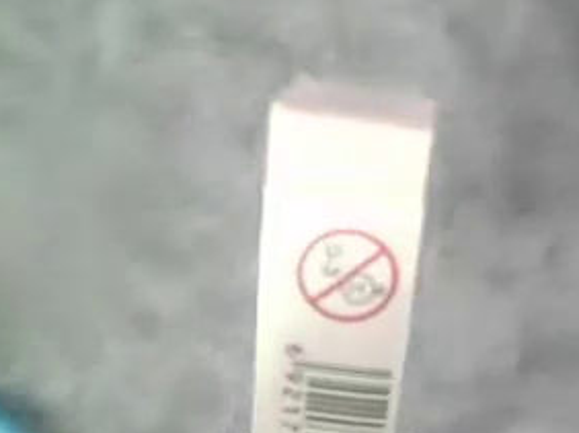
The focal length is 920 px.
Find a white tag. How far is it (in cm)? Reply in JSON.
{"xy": [348, 148], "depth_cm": 9.3}
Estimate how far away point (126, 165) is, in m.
0.167
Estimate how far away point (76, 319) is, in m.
0.180
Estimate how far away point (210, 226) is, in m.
0.171
